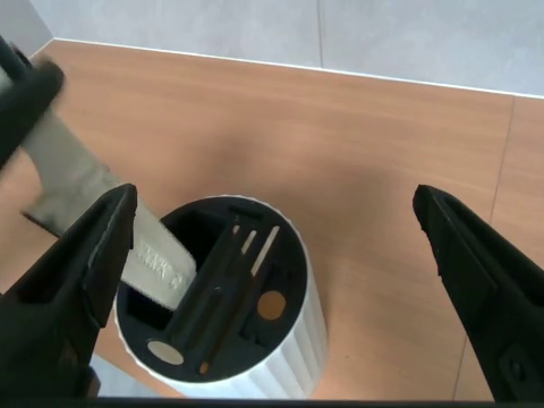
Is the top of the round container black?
Yes, the top of the round container is black.
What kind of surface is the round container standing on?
A light brown wood-look surface
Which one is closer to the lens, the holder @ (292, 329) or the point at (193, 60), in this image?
The holder @ (292, 329)
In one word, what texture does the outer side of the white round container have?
Ribbed
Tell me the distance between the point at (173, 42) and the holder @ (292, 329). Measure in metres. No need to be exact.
0.75 meters
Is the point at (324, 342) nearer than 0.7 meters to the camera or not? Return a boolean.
True
